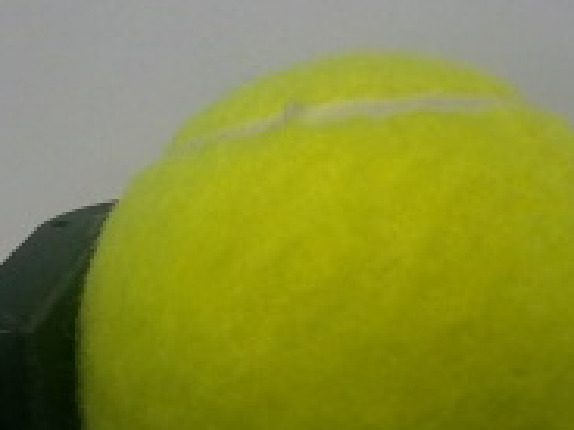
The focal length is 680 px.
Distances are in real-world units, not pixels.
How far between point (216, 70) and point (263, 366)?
155mm

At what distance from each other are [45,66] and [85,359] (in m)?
0.176

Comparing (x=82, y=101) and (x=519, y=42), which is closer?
(x=519, y=42)

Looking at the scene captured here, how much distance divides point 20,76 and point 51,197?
0.051 metres

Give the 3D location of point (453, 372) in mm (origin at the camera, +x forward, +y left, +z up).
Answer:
(59, -15, -14)

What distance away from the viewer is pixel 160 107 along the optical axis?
0.671 feet

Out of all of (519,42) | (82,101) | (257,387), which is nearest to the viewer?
(257,387)

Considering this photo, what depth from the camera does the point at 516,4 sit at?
0.591 ft

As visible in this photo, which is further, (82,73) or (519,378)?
(82,73)

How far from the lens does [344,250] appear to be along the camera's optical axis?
6.1 cm

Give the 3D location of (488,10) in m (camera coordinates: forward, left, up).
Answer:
(0.182, -0.053, 0.054)

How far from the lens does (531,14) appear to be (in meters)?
0.178

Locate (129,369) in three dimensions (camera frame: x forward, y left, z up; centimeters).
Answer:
(6.6, 1.5, -1.5)

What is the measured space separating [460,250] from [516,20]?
5.39 inches

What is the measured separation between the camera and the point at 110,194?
19.8 centimetres

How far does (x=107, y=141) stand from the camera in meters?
0.206

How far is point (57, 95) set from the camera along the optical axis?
22.0 cm

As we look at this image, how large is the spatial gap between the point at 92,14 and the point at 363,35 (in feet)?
0.310

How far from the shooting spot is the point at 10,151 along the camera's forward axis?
0.713 feet

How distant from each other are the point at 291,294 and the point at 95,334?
0.024 meters

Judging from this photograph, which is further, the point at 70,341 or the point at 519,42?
the point at 519,42

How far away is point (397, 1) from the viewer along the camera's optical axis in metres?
0.192

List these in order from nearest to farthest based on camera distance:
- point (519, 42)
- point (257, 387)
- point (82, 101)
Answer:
point (257, 387), point (519, 42), point (82, 101)
